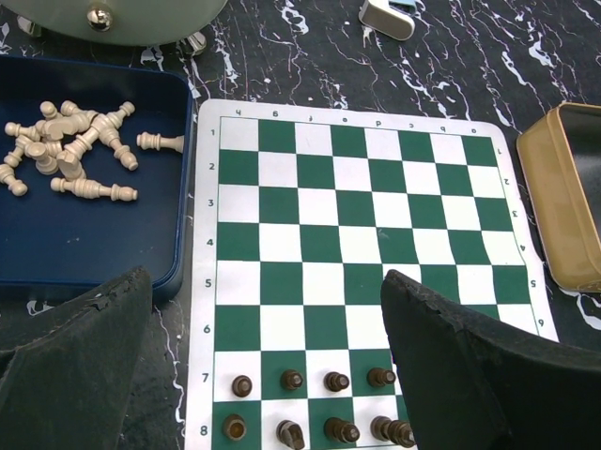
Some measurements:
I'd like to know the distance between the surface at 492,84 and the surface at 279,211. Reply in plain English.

distance from the surface at 492,84 to the surface at 279,211 is roughly 315 mm

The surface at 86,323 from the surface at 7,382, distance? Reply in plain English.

Going straight from the surface at 86,323 to the surface at 7,382 covers 29 mm.

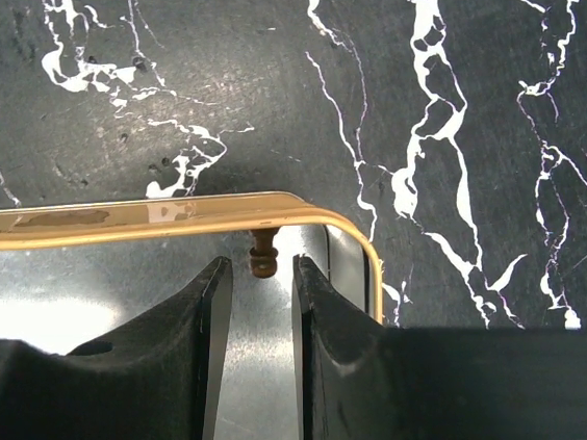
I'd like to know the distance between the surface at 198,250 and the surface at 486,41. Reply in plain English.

distance from the surface at 198,250 to the surface at 486,41 is roughly 147 mm

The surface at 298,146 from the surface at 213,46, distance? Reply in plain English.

Going straight from the surface at 298,146 to the surface at 213,46 covers 49 mm.

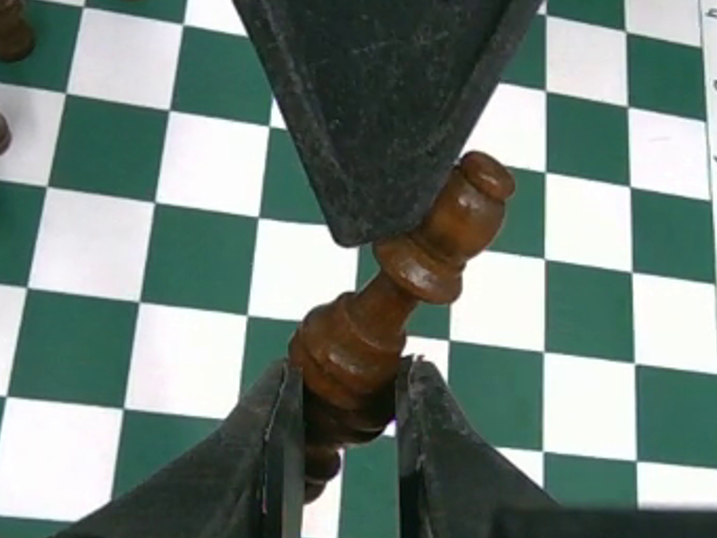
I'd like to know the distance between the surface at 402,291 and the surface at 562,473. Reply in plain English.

distance from the surface at 402,291 to the surface at 562,473 is roughly 217 mm

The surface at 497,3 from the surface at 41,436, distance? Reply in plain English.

Going straight from the surface at 497,3 to the surface at 41,436 covers 238 mm.

